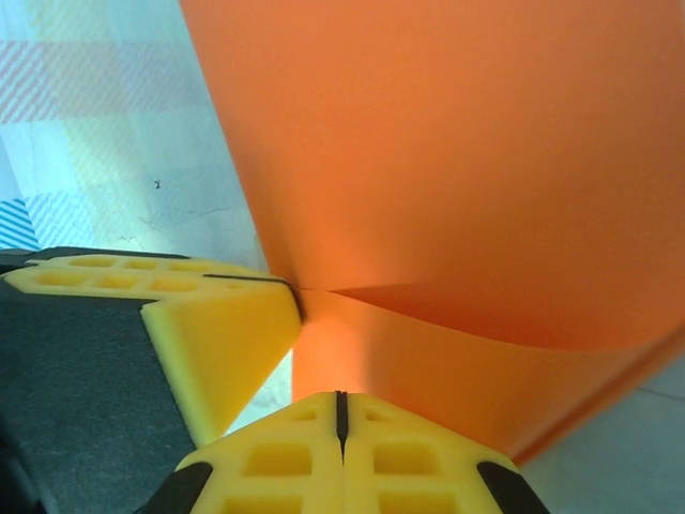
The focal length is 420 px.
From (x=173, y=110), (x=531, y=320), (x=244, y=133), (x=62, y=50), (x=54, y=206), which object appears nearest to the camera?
(x=531, y=320)

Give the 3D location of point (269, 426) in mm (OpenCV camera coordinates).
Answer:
(-12, 30, 75)

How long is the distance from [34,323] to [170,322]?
24 mm

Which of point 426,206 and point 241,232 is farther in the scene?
point 241,232

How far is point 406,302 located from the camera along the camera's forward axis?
8.3 cm

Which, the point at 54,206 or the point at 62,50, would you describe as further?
the point at 54,206

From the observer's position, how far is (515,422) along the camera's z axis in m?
0.07

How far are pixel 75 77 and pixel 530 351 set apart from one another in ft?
0.74

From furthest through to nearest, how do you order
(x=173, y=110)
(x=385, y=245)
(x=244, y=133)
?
(x=173, y=110) → (x=244, y=133) → (x=385, y=245)

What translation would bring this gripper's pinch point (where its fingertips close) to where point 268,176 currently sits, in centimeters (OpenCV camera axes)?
(-1.9, -5.6, 1.4)

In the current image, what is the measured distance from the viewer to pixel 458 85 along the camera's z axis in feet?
0.21

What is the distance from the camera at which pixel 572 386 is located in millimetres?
62

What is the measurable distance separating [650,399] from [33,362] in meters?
0.10

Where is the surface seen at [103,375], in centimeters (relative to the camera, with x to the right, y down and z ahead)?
(-4.5, 2.3, 8.0)

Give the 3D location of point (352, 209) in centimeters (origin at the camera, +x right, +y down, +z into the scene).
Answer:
(0.3, -1.0, 8.8)

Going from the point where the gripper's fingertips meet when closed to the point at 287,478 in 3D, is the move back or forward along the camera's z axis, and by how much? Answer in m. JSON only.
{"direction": "back", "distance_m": 0.033}

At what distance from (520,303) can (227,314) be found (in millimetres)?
59

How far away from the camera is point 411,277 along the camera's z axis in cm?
8.1

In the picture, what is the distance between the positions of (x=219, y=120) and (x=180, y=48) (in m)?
0.03

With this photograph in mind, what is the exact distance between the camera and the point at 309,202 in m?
0.10

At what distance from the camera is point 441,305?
76 millimetres

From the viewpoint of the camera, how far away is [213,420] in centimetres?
8.8

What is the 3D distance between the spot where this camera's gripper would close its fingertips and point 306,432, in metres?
0.02

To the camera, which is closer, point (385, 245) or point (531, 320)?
point (531, 320)

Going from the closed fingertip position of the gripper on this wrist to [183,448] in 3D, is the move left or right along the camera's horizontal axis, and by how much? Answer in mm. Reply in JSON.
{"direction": "left", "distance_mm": 34}

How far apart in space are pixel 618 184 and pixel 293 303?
77 millimetres

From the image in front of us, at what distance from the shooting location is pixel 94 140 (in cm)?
20.4
